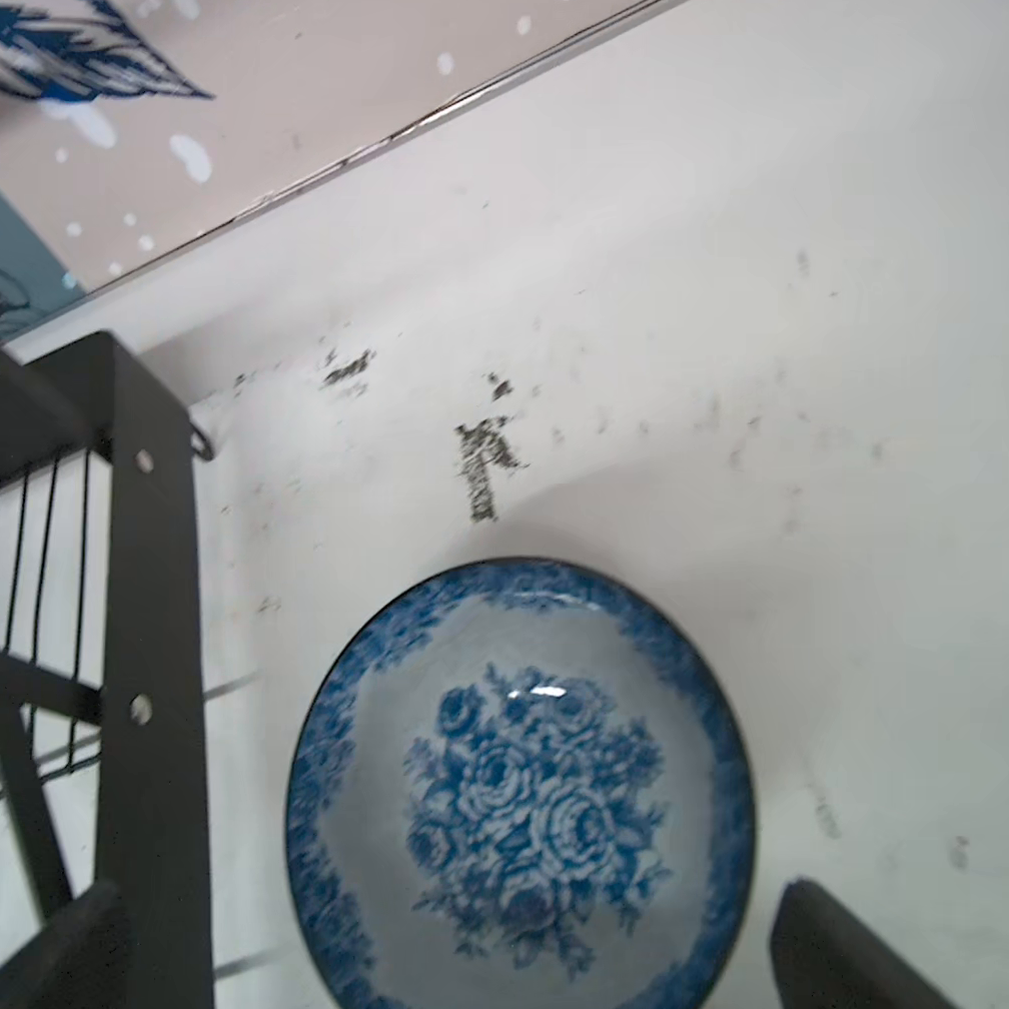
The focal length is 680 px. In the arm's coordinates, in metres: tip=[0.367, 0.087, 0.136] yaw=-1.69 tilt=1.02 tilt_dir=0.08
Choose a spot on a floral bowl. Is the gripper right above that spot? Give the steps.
Floral bowl: pixel (521, 823)
Spot straight below the gripper: (571, 928)
Offset right in the image ≈ -0.014 m
Offset up in the image ≈ 0.027 m
Image right, in the arm's axes = (cos(yaw), sin(yaw)) = (cos(-1.69), sin(-1.69)) = (-0.119, -0.993)
Image up, in the arm's axes = (-sin(yaw), cos(yaw)) = (0.993, -0.119)
Move = offset right × image right + offset up × image up = -0.014 × (-0.119, -0.993) + 0.027 × (0.993, -0.119) = (0.028, 0.011) m
Target = tip + move = (0.367, 0.087) + (0.028, 0.011) = (0.395, 0.098) m
Length of the move = √(0.028² + 0.011²) = 0.030 m
Lined up (within 0.02 m)? 0.030 ≥ 0.02, so no
